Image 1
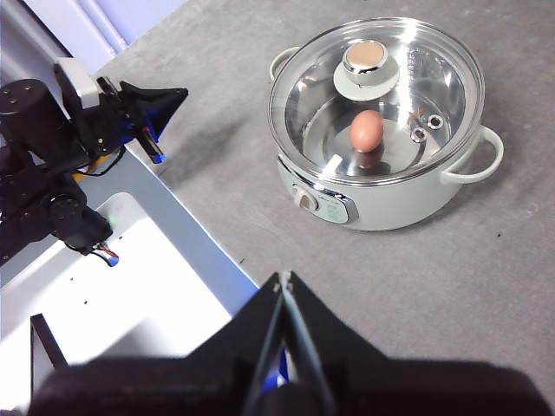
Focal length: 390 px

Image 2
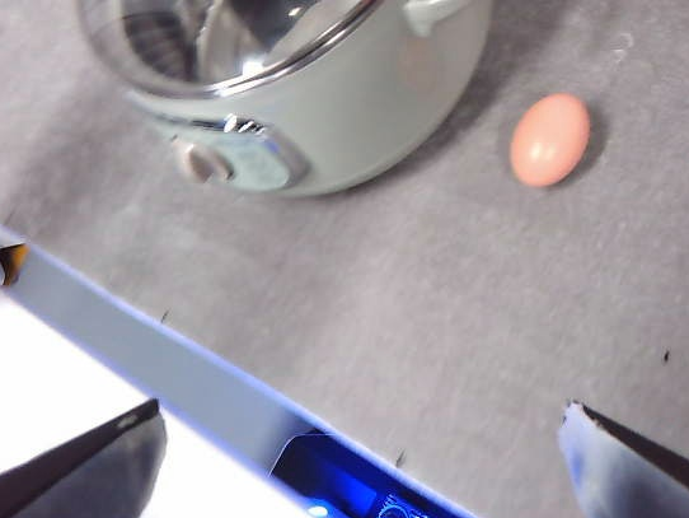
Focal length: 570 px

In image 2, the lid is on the left.
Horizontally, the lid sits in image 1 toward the right.
